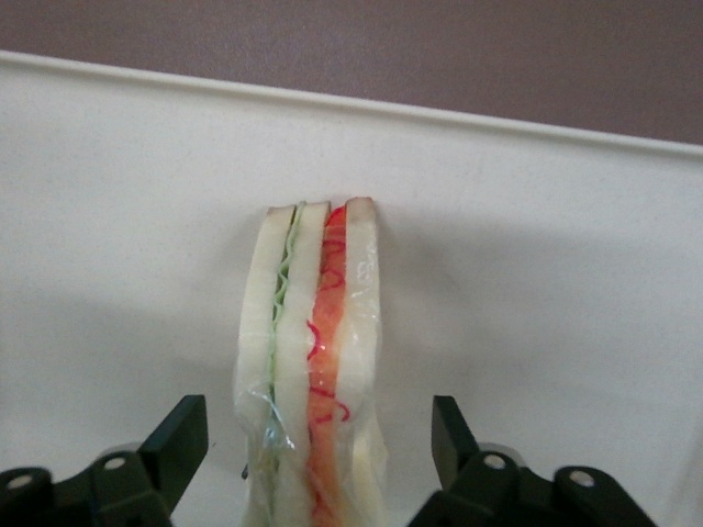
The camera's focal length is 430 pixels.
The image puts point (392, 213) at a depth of 7.2 inches.
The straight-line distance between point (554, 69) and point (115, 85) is 7.0 inches.
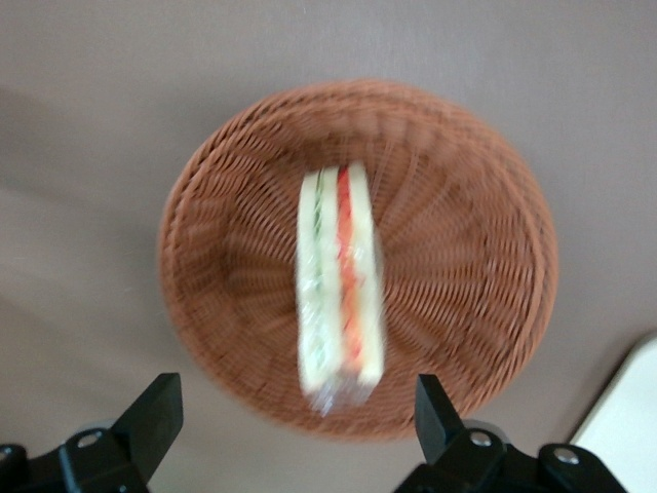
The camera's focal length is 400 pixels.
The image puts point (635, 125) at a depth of 11.3 inches.
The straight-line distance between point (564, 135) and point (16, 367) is 22.4 inches.
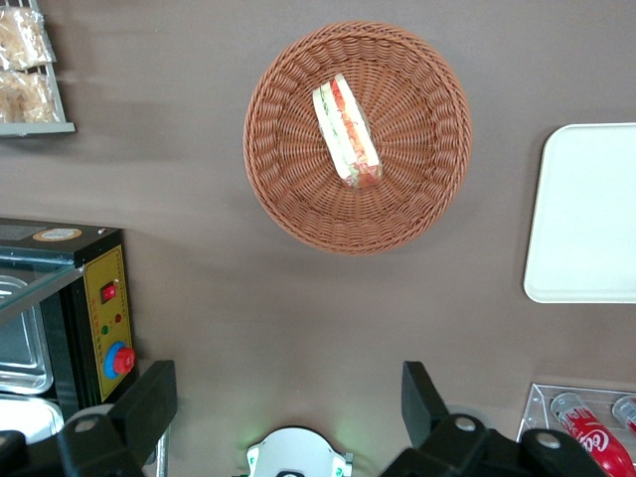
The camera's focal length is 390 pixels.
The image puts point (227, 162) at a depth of 22.6 inches.
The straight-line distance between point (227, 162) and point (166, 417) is 18.8 inches.
